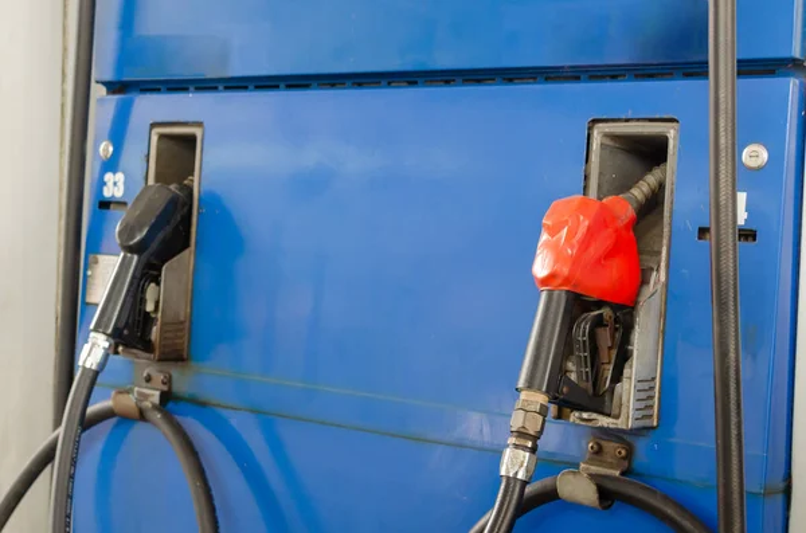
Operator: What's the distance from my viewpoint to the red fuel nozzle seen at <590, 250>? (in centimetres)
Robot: 171.5 cm
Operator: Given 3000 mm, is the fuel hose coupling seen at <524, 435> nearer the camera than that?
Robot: yes
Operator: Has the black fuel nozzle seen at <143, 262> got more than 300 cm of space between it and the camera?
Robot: no
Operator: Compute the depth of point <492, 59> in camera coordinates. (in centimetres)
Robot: 190.5 cm
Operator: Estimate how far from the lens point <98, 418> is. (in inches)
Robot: 88.1 in
